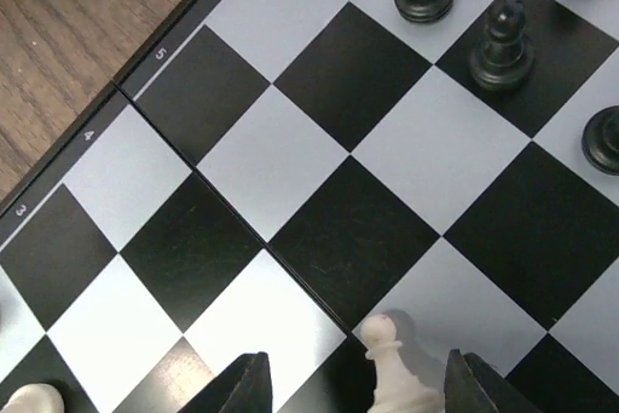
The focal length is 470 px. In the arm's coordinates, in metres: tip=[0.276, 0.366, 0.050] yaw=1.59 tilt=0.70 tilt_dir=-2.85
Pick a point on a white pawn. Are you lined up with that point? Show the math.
White pawn: at (404, 401)
Going straight down, the gripper lands at: (366, 375)
Error right in the image ≈ 0.009 m
Error up in the image ≈ -0.004 m
Image right, in the arm's axes = (cos(yaw), sin(yaw)) = (cos(1.59), sin(1.59)) = (-0.019, 1.000)
Image up, in the arm's axes = (-sin(yaw), cos(yaw)) = (-1.000, -0.019)
Move = error right * image right + error up * image up = 0.009 * (-0.019, 1.000) + (-0.004) * (-1.000, -0.019) = (0.004, 0.009) m
Goal = tip + move = (0.276, 0.366) + (0.004, 0.009) = (0.280, 0.375) m
Length of the move = sqrt(0.004^2 + 0.009^2) = 0.010 m
Lined up (within 0.02 m)? 0.010 < 0.02, so yes
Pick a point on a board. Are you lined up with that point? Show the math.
Board: at (296, 167)
Going straight down, the gripper lands at: (366, 375)
Error right in the image ≈ -0.020 m
Error up in the image ≈ 0.051 m
Image right, in the arm's axes = (cos(yaw), sin(yaw)) = (cos(1.59), sin(1.59)) = (-0.019, 1.000)
Image up, in the arm's axes = (-sin(yaw), cos(yaw)) = (-1.000, -0.019)
Move = error right * image right + error up * image up = -0.020 * (-0.019, 1.000) + 0.051 * (-1.000, -0.019) = (-0.051, -0.021) m
Goal = tip + move = (0.276, 0.366) + (-0.051, -0.021) = (0.225, 0.345) m
Length of the move = sqrt((-0.051)^2 + (-0.021)^2) = 0.055 m
Lined up (within 0.02 m)? 0.055 >= 0.02, so no
